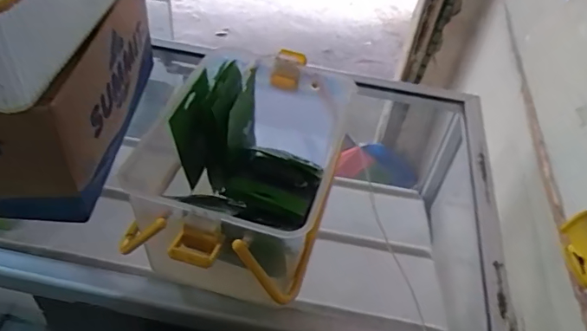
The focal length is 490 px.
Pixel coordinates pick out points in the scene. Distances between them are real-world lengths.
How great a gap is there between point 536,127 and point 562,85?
0.088 m

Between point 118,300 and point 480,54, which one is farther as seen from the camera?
point 480,54

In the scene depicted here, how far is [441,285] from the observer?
84.9 centimetres

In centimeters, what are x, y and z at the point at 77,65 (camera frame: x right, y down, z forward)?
(-21.6, -10.0, 48.6)

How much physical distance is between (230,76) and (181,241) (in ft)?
0.745

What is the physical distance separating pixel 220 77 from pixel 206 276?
0.753ft

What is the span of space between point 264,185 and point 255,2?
210.4 cm

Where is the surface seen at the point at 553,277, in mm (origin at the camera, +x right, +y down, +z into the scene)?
(376, 162, 704)

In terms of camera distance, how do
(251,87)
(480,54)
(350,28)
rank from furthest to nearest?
(350,28) → (480,54) → (251,87)

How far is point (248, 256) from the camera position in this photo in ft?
1.428

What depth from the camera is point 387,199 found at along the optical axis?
99.0 centimetres

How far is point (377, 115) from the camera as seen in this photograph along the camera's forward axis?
165.9 cm

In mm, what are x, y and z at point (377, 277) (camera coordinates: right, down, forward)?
(146, 196, 852)

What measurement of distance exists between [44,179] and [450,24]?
122.8cm

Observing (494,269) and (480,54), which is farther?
(480,54)

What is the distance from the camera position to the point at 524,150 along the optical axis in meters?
0.912

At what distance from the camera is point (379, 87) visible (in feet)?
2.751

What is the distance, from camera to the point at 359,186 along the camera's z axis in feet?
3.287

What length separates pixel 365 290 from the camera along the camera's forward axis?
2.783ft

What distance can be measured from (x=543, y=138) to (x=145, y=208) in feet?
2.082

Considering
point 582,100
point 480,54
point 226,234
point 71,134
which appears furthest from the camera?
point 480,54

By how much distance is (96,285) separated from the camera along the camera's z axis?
20.95 inches

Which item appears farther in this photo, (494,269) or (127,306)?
(494,269)
